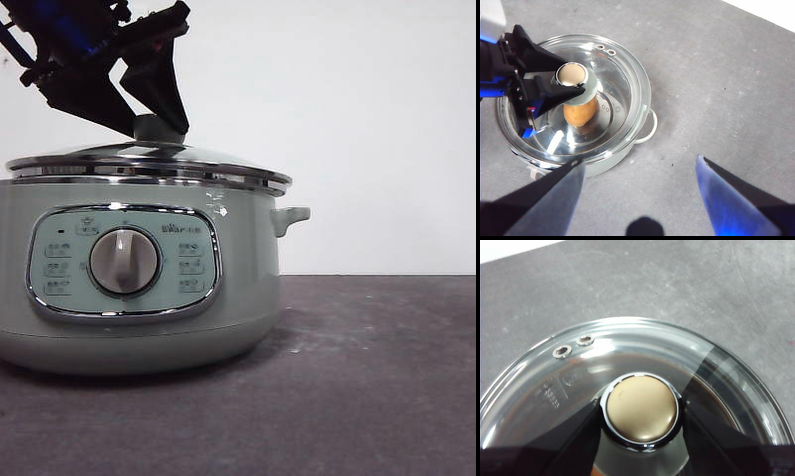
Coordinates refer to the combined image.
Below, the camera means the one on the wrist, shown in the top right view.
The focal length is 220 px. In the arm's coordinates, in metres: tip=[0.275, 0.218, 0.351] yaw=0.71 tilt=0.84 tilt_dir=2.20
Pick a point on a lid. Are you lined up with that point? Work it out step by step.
Lid: pixel (623, 83)
Where the gripper would land if lowered straight down: (623, 207)
Error right in the image: about -0.013 m
Error up in the image: about 0.203 m
Image right, in the arm's axes = (cos(yaw), sin(yaw)) = (cos(0.71), sin(0.71)) = (0.758, 0.652)
Image up, in the arm's axes = (-sin(yaw), cos(yaw)) = (-0.652, 0.758)
Move = error right * image right + error up * image up = -0.013 * (0.758, 0.652) + 0.203 * (-0.652, 0.758) = (-0.142, 0.145) m
New position = tip + move = (0.275, 0.218) + (-0.142, 0.145) = (0.133, 0.363) m
Distance to move = sqrt((-0.142)^2 + 0.145^2) = 0.203 m
Lined up (within 0.02 m)? 0.203 >= 0.02, so no
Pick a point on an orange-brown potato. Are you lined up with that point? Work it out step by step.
Orange-brown potato: pixel (579, 113)
Where the gripper would land if lowered straight down: (623, 207)
Error right in the image: about -0.088 m
Error up in the image: about 0.145 m
Image right, in the arm's axes = (cos(yaw), sin(yaw)) = (cos(0.71), sin(0.71)) = (0.758, 0.652)
Image up, in the arm's axes = (-sin(yaw), cos(yaw)) = (-0.652, 0.758)
Move = error right * image right + error up * image up = -0.088 * (0.758, 0.652) + 0.145 * (-0.652, 0.758) = (-0.161, 0.053) m
New position = tip + move = (0.275, 0.218) + (-0.161, 0.053) = (0.114, 0.271) m
Distance to move = sqrt((-0.161)^2 + 0.053^2) = 0.169 m
Lined up (within 0.02 m)? 0.169 >= 0.02, so no
